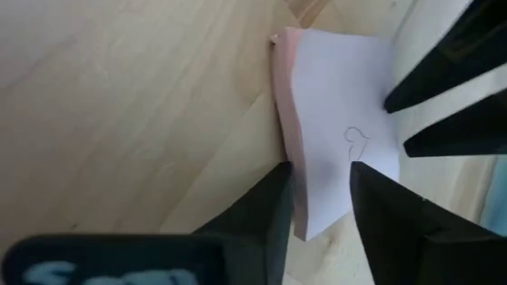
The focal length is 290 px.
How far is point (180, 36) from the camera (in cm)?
7.2
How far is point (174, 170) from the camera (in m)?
0.07
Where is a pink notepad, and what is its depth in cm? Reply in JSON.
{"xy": [332, 71], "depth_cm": 10.8}
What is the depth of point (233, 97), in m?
0.08
